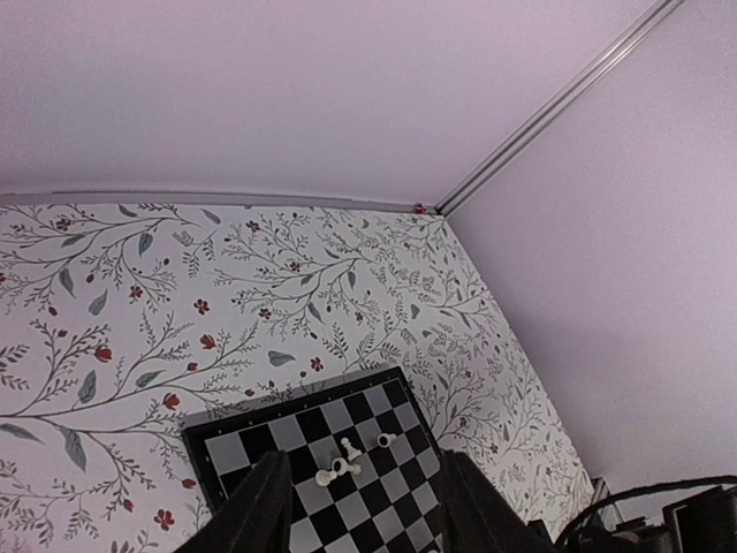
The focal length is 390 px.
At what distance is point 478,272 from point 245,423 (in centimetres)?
67.5

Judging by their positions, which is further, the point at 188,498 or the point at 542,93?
the point at 542,93

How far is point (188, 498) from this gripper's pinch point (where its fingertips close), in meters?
0.264

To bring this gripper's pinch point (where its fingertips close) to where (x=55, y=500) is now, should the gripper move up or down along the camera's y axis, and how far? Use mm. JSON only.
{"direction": "down", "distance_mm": 120}

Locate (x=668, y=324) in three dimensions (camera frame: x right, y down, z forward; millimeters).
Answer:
(584, 103, 598)

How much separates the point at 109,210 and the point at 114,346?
0.159 m

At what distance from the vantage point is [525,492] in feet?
1.692

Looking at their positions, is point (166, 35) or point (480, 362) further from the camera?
point (480, 362)

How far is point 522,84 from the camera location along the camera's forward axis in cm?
61.0

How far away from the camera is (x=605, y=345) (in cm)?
68.8

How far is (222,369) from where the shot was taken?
14.08 inches

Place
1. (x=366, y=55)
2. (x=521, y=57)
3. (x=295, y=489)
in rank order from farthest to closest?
(x=521, y=57), (x=366, y=55), (x=295, y=489)

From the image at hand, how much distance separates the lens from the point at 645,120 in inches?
23.39

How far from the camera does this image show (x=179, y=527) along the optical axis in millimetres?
246

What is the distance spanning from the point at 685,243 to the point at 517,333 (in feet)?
1.348

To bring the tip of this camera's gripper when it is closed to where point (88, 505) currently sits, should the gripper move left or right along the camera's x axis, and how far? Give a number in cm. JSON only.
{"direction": "left", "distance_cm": 21.1}

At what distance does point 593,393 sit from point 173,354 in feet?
2.548

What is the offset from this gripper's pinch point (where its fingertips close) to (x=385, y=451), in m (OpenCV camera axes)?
(0.021, 0.144, 0.303)

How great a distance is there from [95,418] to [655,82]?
98.3 centimetres

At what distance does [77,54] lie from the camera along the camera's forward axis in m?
0.241

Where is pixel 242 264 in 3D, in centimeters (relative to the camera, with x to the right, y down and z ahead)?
(-14.4, -0.8, 44.5)

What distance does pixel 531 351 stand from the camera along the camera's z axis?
79.7 centimetres

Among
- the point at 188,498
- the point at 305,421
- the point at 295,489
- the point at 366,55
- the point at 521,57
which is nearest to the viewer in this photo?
the point at 188,498

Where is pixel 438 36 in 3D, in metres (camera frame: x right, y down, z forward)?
(0.093, -0.298, 0.434)

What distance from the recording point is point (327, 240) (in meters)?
0.567

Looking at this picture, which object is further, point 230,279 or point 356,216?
point 356,216

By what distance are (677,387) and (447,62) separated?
0.728 m
